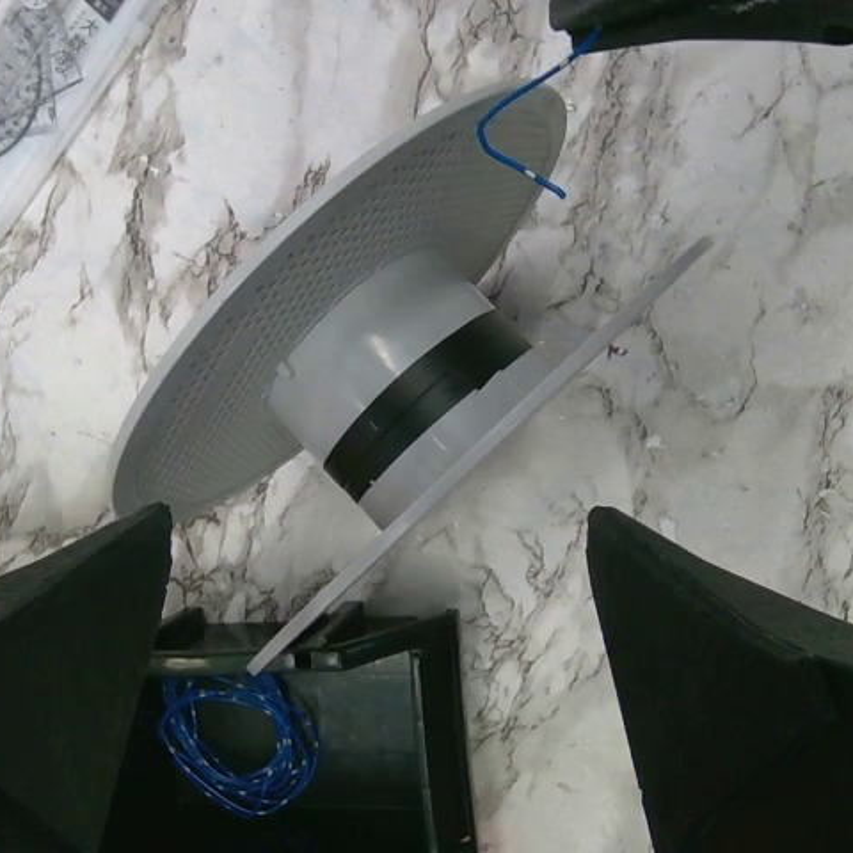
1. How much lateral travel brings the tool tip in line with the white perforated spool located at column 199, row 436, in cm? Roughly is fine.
Left 5 cm
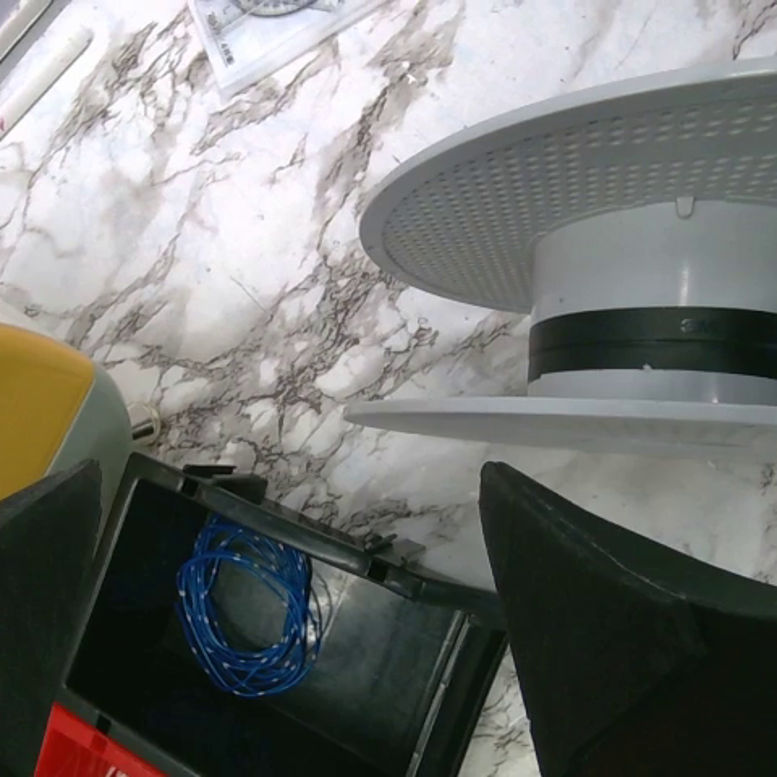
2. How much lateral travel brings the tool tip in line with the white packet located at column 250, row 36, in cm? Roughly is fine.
Left 3 cm
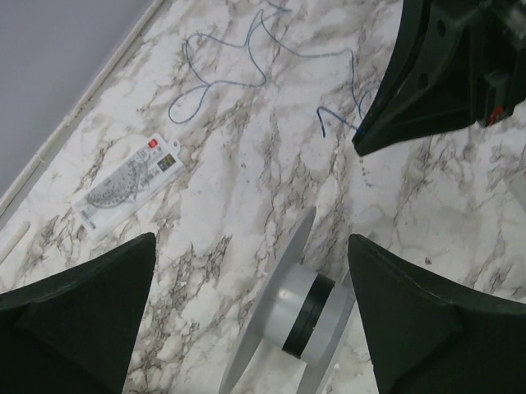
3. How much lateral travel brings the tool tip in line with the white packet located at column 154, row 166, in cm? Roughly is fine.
Left 16 cm
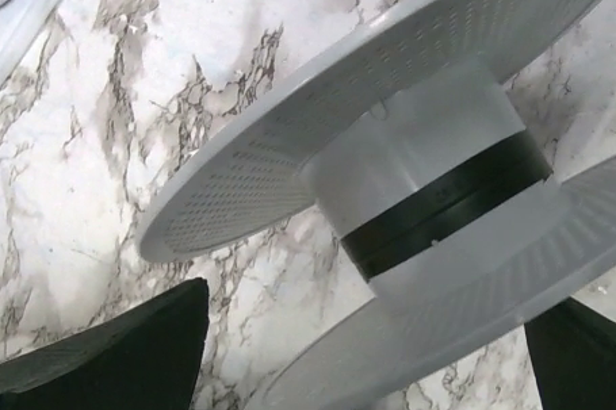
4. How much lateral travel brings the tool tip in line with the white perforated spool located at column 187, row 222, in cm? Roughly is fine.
Left 5 cm
